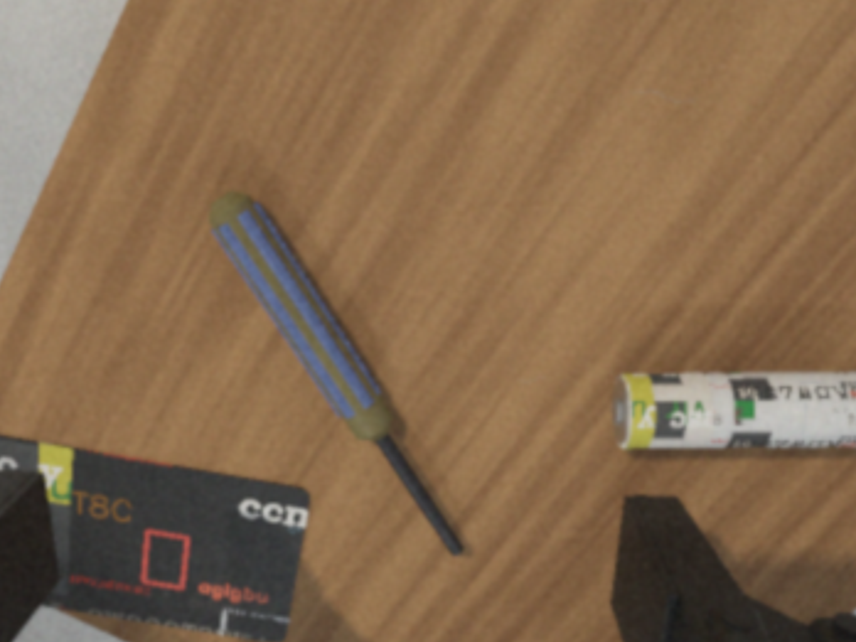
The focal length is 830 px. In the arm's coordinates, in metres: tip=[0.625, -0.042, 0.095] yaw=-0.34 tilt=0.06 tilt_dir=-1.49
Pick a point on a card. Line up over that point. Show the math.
Card: at (166, 539)
Going straight down, the gripper lands at: (353, 418)
Offset right in the image ≈ -0.053 m
Offset up in the image ≈ -0.044 m
Image right, in the arm's axes = (cos(yaw), sin(yaw)) = (cos(-0.34), sin(-0.34)) = (0.943, -0.333)
Image up, in the arm's axes = (-sin(yaw), cos(yaw)) = (0.333, 0.943)
Move = offset right × image right + offset up × image up = -0.053 × (0.943, -0.333) + (-0.044) × (0.333, 0.943) = (-0.065, -0.024) m
Target = tip + move = (0.625, -0.042) + (-0.065, -0.024) = (0.560, -0.066) m
Length of the move = √((-0.065)² + (-0.024)²) = 0.069 m
Lined up to begin with (within 0.02 m)? 0.069 ≥ 0.02, so no
